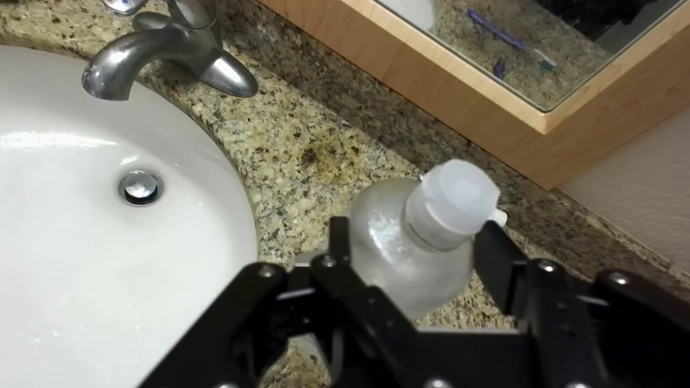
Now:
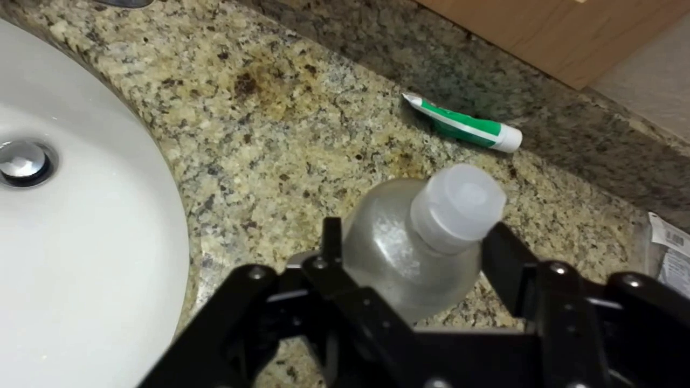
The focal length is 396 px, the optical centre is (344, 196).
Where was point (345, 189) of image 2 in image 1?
hidden
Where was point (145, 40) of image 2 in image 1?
[248, 119]
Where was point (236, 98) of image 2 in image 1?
[301, 165]
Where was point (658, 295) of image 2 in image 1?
on the gripper
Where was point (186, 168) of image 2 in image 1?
[263, 208]
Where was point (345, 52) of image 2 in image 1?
[381, 140]
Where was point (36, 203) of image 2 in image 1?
[146, 217]
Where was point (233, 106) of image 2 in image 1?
[298, 170]
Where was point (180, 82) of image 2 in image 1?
[267, 150]
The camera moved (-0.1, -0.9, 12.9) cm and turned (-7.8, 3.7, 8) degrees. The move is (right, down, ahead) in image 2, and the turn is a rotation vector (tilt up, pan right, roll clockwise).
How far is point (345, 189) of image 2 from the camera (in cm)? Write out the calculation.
Match in image 1: hidden, so can't triangulate
Depth by eye: about 31.6 cm
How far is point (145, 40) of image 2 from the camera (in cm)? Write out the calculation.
Match in image 1: (248, 119)
Lens distortion: small
With the camera's turn undone = (248, 119) rotated by (7.8, -3.7, -8) degrees = (202, 76)
Parallax in x = 202 - 145 = 57 px
Pixels from centre = 202 - 344 = -142 px
Depth = (focal length * move right - pixels from centre * move ahead) / parallax = (396 * (-0.1) - (-142) * 12.9) / 57 = (-39.6 - (-1831.8)) / 57 = 1792.2 / 57 = 31.4 cm
